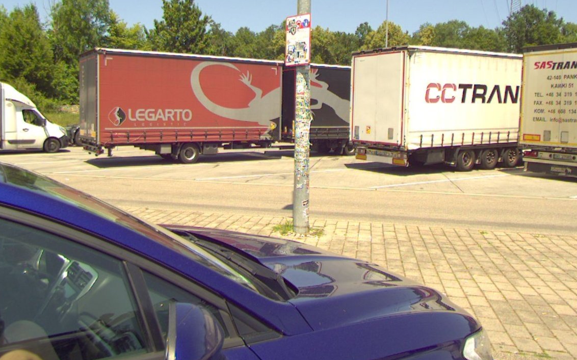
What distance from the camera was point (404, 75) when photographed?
16.1 m

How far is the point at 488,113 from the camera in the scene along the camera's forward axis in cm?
1867

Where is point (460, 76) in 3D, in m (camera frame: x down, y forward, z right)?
(-3.43, 17.59, 5.79)

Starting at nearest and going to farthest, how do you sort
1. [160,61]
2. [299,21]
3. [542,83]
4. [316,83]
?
[299,21] < [542,83] < [160,61] < [316,83]

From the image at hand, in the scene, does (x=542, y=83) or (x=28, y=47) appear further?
(x=28, y=47)

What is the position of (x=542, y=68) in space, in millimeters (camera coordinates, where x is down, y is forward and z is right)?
(-3374, 16366, 7857)

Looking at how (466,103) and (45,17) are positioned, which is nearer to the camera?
(466,103)

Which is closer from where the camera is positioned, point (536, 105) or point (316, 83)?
point (536, 105)

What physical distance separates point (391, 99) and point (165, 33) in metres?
30.4

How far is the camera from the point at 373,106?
17076 mm

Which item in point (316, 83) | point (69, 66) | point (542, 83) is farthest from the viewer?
point (69, 66)

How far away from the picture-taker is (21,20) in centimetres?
3497

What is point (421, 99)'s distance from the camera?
1659 centimetres

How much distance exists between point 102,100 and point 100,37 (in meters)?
27.4

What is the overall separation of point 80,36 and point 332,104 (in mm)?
25051

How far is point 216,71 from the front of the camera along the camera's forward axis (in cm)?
1911

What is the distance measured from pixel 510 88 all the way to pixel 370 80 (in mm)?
5896

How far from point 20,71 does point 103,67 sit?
72.2 ft

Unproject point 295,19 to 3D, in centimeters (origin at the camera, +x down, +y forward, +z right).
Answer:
(-199, 640, 9)

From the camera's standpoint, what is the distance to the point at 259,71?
20.2 metres

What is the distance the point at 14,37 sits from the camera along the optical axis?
34263 mm

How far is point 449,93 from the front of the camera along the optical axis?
56.8 ft

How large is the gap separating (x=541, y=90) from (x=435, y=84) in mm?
3125
